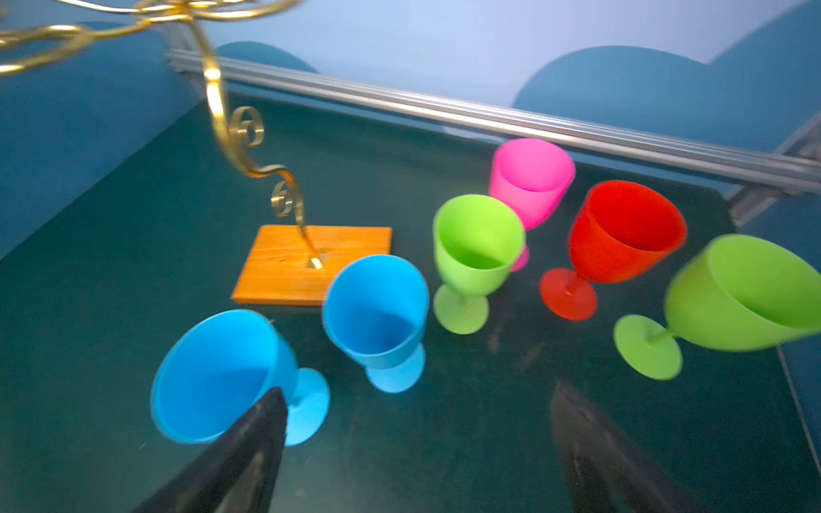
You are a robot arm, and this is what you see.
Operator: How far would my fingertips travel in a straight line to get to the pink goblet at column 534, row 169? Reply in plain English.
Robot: Measured from the fingertips, the pink goblet at column 534, row 169 is 0.333 m away.
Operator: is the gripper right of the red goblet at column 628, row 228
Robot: no
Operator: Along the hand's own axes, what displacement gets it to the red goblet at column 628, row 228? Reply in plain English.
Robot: In gripper coordinates, the offset from the fingertips to the red goblet at column 628, row 228 is 0.245 m right, 0.052 m down and 0.228 m forward.
